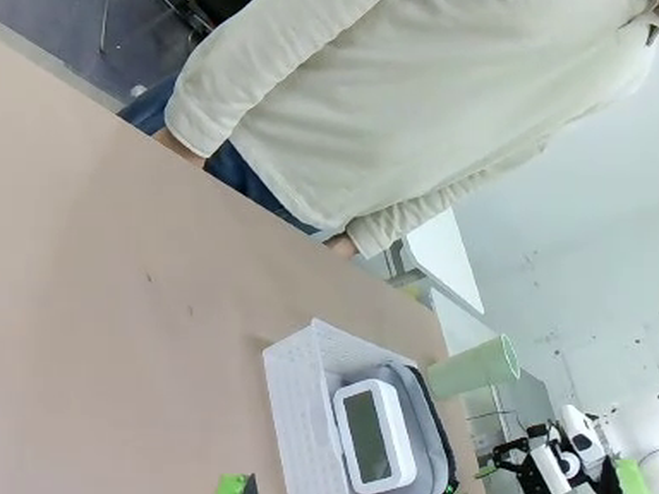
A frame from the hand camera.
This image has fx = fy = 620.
camera to the surface at <500, 349> distance pls
A: 202.9 cm B: 105.4 cm C: 54.8 cm D: 390.3 cm
B: 105.4 cm
camera to the surface at <40, 112> distance pls
A: 49.6 cm B: 23.7 cm C: 11.3 cm D: 5.4 cm
A: 49.6 cm
camera to the surface at <126, 218> distance pls
A: 119.2 cm B: 55.4 cm C: 25.8 cm D: 12.0 cm
B: 55.4 cm
camera to the surface at <551, 367> distance pls
A: 371.2 cm B: 2858.6 cm C: 1447.6 cm D: 733.0 cm
A: 371.2 cm
camera to the surface at <102, 331> distance pls
A: 15.6 cm B: 47.3 cm C: 27.2 cm D: 82.3 cm
B: 47.3 cm
camera to the surface at <414, 328> distance pls
A: 41.6 cm B: 115.0 cm C: 69.2 cm
B: 115.0 cm
I want to know how far the surface at <311, 156> is from the camera.
A: 44.6 cm B: 80.8 cm
B: 80.8 cm
